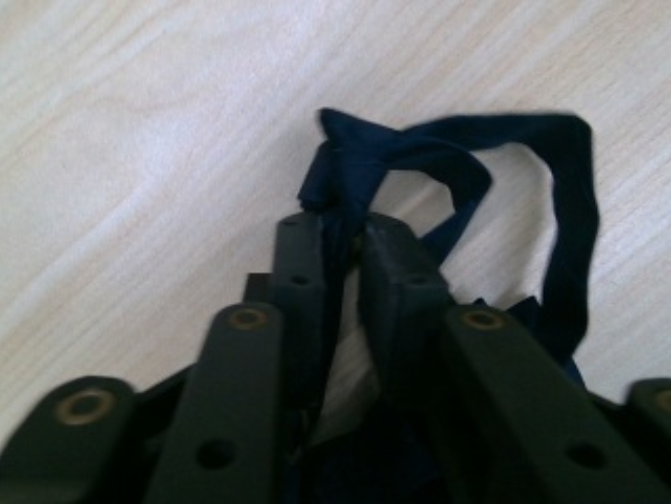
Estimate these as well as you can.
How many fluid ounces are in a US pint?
There are 16 US fluid ounces in a US pint.
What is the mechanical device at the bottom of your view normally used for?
It is a gripper, used for grasping and holding objects.
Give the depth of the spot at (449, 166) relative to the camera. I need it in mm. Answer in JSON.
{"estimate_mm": 97}
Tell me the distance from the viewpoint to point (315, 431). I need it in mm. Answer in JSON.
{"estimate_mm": 107}
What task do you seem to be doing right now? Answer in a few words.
Handling a dark fabric strap
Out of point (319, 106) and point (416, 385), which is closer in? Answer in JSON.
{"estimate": "point (416, 385)"}
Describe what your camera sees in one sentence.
A black two-fingered gripper is at a looped, dark navy strip of fabric on a pale wood-grain surface.
